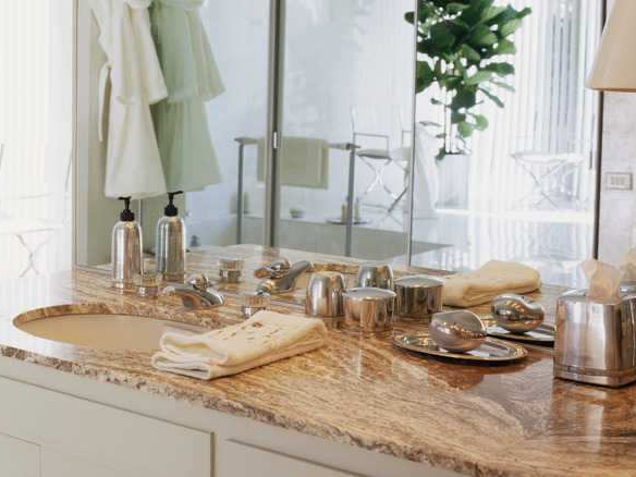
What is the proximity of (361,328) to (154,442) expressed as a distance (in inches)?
19.3

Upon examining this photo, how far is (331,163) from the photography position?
1.96 meters

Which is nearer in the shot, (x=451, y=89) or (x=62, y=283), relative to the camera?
(x=451, y=89)

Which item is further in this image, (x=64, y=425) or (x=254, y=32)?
(x=254, y=32)

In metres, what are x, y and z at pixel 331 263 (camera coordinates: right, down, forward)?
(0.03, 0.06, 1.98)

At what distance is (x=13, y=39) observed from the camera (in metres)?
5.21

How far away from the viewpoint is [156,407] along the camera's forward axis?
136 cm

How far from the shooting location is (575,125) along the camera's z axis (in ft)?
5.25

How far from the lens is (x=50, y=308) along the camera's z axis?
6.28 ft

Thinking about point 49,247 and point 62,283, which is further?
point 49,247

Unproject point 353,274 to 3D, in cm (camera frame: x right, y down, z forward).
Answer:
(8, 8, 191)

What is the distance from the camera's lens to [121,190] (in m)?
2.40

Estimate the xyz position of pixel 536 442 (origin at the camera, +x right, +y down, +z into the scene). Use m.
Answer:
(0.29, 0.27, 1.08)

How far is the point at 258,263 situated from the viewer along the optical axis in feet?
6.86

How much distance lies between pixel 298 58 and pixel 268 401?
101 centimetres

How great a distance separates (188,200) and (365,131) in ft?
1.90

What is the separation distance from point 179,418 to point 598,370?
68cm

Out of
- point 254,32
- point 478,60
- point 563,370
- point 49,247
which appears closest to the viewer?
point 563,370

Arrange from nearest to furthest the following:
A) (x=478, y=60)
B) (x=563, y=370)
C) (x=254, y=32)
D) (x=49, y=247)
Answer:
(x=563, y=370) → (x=478, y=60) → (x=254, y=32) → (x=49, y=247)

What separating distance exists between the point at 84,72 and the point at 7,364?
113 cm

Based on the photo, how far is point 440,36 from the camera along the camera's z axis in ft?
5.90

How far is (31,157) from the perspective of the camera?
4331mm

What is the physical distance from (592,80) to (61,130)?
4.34m
